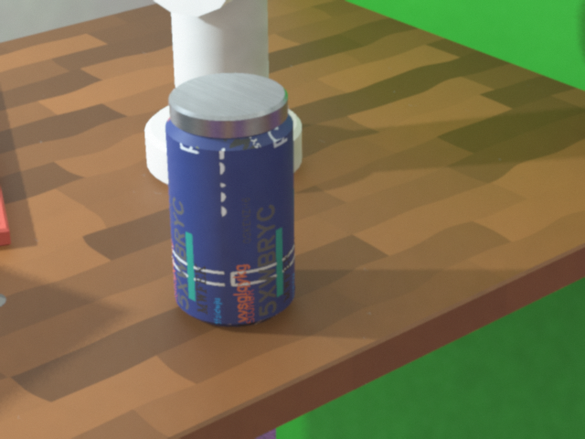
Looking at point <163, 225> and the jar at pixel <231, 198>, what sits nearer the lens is the jar at pixel <231, 198>.
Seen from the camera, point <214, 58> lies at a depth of 0.995 m.
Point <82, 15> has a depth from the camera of 1.643 m.
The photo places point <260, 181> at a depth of 0.808 m.
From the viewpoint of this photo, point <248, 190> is 0.807 m away.
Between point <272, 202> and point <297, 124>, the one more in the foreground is point <272, 202>.
